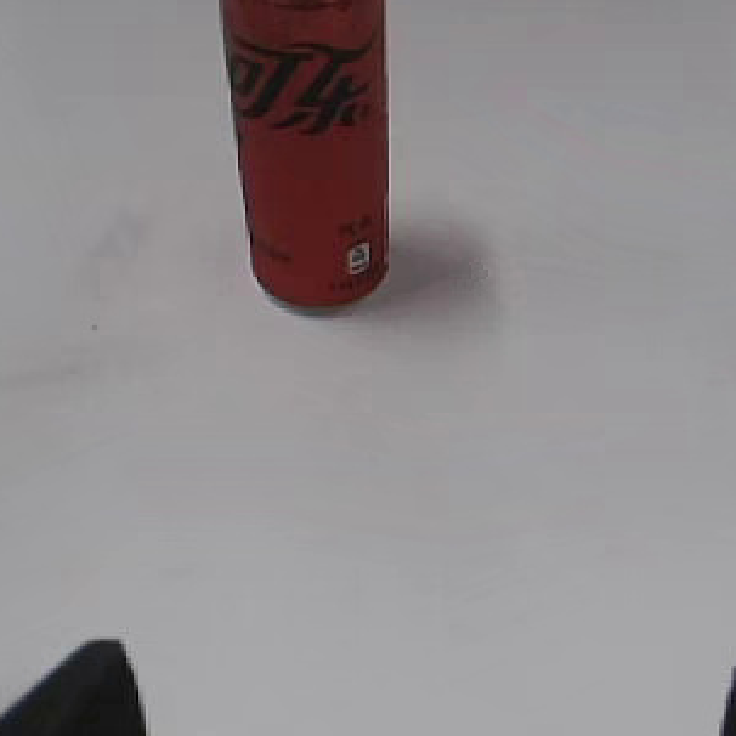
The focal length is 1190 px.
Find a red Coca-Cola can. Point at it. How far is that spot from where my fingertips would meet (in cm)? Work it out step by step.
Where the fingertips would meet: at (443, 735), depth: about 12.1 cm
Red Coca-Cola can: at (302, 122), depth: about 40.9 cm
Ahead = object depth - fingertip depth = 40.9 - 12.1 = 28.8 cm
Right of the fingertips: about -5.1 cm
Down from the fingertips: about -15.0 cm
Distance = sqrt(ahead^2 + right^2 + down^2) = sqrt(28.8^2 + (-5.1)^2 + (-15.0)^2) = 32.9 cm
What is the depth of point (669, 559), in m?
0.405
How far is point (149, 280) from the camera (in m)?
0.478
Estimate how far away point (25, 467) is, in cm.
41.6
